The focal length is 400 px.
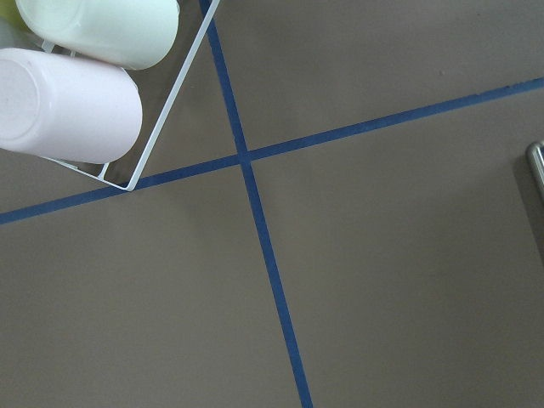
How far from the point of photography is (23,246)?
1.230 ft

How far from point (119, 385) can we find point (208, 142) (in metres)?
0.24

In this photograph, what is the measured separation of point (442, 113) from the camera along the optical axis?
1.257 feet

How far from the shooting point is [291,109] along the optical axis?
0.38 m

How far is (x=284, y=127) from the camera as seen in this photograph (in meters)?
0.38

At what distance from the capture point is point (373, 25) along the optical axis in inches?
15.31

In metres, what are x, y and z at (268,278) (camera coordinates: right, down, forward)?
(-0.004, 0.068, 0.373)

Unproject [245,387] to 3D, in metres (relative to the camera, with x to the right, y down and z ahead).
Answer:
(-0.025, 0.167, 0.366)

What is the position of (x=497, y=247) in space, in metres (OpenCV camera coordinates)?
(0.214, 0.039, 0.374)

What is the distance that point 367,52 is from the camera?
15.23 inches

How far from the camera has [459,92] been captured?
384mm

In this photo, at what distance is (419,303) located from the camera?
0.37 meters

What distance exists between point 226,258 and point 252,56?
19.8 cm

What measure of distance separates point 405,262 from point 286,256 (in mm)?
113

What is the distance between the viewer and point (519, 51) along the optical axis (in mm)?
387

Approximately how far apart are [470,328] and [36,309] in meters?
0.41

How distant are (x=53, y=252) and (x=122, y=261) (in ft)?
0.22

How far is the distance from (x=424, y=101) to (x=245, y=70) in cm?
17.7
